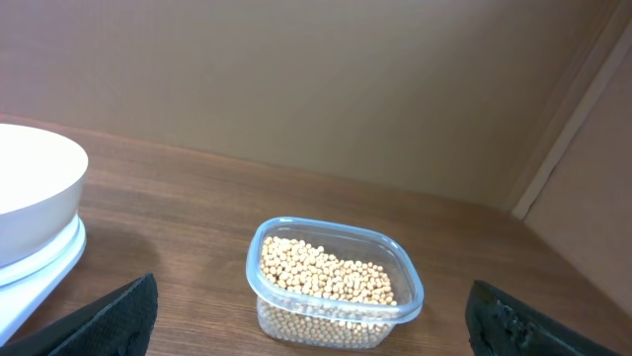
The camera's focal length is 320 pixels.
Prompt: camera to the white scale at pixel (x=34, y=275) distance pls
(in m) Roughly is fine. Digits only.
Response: 0.26

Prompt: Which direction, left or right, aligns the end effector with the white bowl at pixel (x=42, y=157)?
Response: left

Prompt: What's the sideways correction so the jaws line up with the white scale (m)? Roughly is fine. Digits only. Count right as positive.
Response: -0.23

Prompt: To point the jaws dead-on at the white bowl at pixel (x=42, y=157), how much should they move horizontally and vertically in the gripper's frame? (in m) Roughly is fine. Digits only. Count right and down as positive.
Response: (-0.28, 0.04)

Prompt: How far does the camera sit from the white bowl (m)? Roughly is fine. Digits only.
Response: 0.32

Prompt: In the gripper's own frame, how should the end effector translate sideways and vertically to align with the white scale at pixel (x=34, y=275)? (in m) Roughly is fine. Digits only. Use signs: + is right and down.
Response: (-0.23, 0.11)

